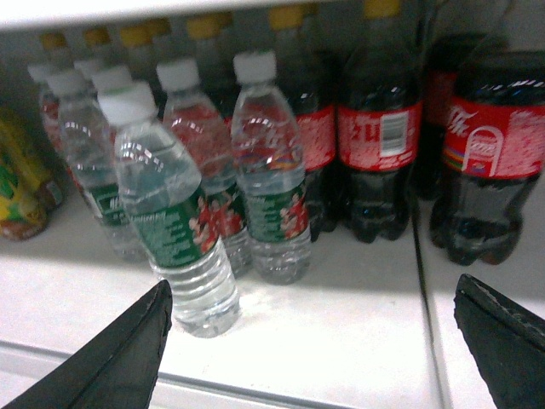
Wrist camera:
Does the surface at x=391, y=41 lie farther from the camera than the surface at x=369, y=244?

no

Compare the depth of the surface at x=35, y=224 and the surface at x=214, y=237; which is closer to the camera?

The surface at x=214, y=237 is the nearer one.

Could you estimate how far the surface at x=381, y=183 is from the camera? Answer in millimetres.

339 mm or so.

Is the surface at x=76, y=95 at a shallower depth than the surface at x=495, y=134?

no

Please determine how far apart the surface at x=76, y=95 and the surface at x=391, y=41 are. Answer in millimetres.

That's roughly 301 mm.

Give the 3D distance separating the surface at x=214, y=237 and the surface at x=381, y=183. Answer in millimetres.

It's about 174 mm.

